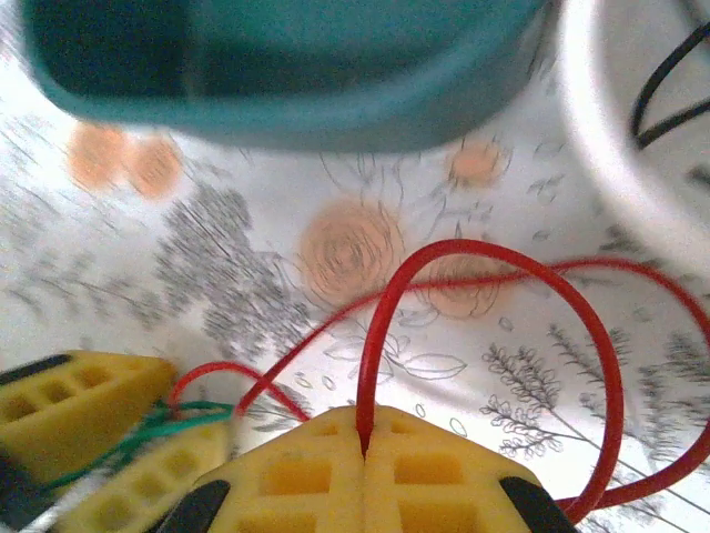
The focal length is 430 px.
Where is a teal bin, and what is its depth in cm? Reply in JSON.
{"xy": [292, 74], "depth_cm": 16.9}
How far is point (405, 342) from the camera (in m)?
0.148
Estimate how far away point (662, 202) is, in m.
0.121
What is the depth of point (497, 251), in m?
0.125
